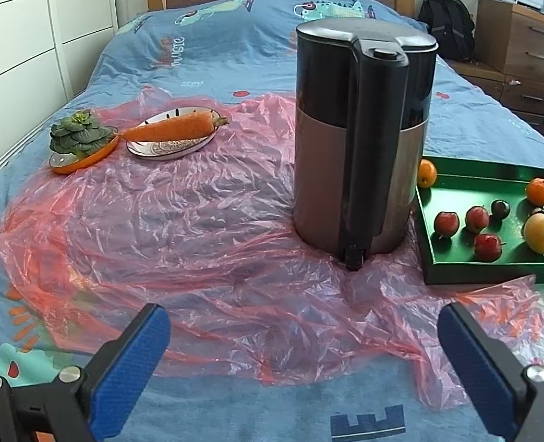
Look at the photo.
lens-to-kettle near 361,144 distance: 203 mm
lens-to-surface at 489,247 distance: 294 mm
lens-to-green tray near 521,267 distance: 265 mm
